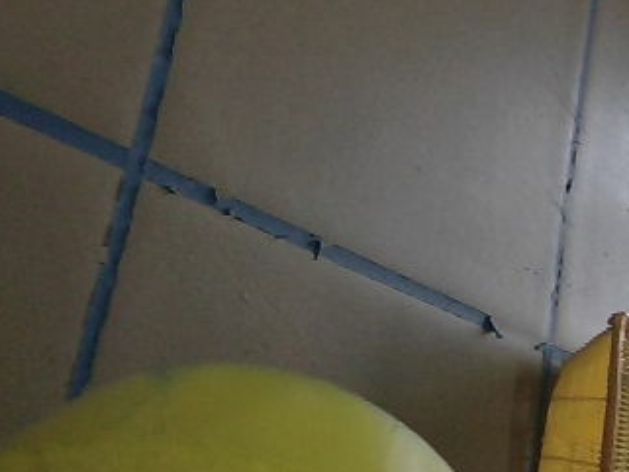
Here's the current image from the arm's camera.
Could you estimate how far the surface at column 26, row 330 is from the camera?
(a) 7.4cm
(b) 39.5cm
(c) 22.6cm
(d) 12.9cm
(b)
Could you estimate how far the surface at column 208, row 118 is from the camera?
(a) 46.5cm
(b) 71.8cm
(a)
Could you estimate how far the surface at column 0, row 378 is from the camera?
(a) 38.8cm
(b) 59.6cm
(a)
